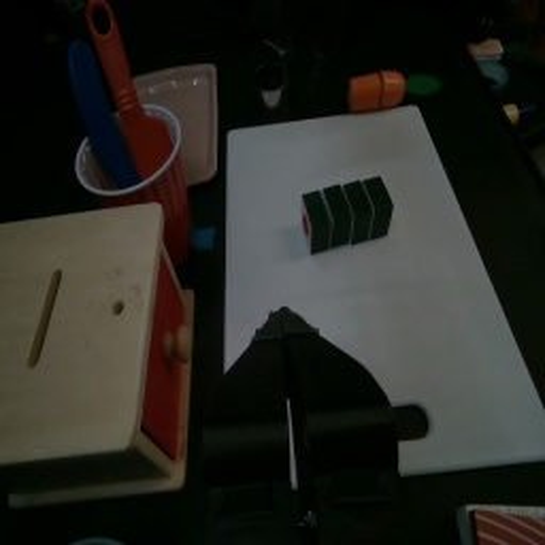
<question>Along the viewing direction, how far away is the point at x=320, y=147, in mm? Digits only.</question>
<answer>433</answer>
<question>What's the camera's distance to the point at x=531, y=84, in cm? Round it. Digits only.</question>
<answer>53</answer>
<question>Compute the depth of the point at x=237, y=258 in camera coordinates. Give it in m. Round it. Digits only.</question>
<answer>0.36</answer>
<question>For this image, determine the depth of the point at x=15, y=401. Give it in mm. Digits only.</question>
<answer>201</answer>
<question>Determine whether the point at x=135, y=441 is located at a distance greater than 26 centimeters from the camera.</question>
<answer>No.</answer>
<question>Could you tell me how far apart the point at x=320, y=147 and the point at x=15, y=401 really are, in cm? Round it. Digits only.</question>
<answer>37</answer>
